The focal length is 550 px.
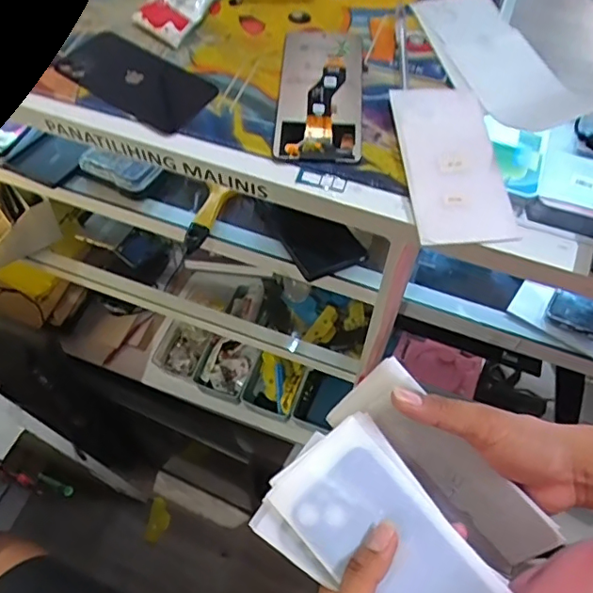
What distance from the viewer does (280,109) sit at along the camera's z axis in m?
0.446

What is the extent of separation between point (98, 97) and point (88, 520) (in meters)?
1.034

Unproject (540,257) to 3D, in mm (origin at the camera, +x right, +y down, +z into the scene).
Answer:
(172, -28, 386)

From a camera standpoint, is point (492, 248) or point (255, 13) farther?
point (255, 13)

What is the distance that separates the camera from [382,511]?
0.365 m

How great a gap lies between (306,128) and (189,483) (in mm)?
1057

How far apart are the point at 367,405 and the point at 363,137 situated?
0.209 meters

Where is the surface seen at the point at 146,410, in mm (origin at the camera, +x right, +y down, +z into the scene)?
(-268, 204, 978)

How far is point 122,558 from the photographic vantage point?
3.951 feet

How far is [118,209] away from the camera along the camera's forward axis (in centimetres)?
65.2

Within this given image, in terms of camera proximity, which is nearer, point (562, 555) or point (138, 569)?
point (562, 555)

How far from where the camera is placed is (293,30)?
1.595ft

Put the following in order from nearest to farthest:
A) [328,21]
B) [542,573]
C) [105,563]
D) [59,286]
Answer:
[542,573], [328,21], [59,286], [105,563]

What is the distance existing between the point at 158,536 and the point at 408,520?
104.4 cm

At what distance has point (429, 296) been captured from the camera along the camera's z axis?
59.2 centimetres

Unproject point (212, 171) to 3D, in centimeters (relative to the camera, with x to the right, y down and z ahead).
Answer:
(-6.7, -9.9, 43.6)

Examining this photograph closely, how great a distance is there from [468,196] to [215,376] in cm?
72.1

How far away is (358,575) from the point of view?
1.089 feet

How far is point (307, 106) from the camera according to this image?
44.1 cm

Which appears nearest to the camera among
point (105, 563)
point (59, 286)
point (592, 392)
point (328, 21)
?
point (328, 21)

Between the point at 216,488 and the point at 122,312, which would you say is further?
the point at 216,488

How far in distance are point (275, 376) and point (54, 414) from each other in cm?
40.3

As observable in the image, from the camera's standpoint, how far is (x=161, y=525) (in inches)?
49.29
